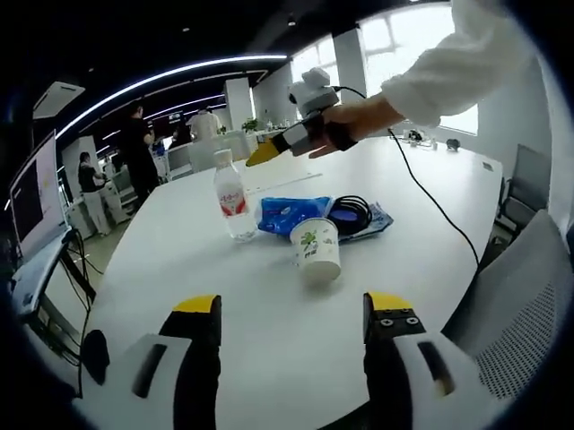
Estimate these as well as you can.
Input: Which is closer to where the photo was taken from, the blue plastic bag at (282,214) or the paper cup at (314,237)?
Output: the paper cup
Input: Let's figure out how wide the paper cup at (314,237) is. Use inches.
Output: 2.3 in
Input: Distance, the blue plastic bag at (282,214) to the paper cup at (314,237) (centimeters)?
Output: 11.3 cm
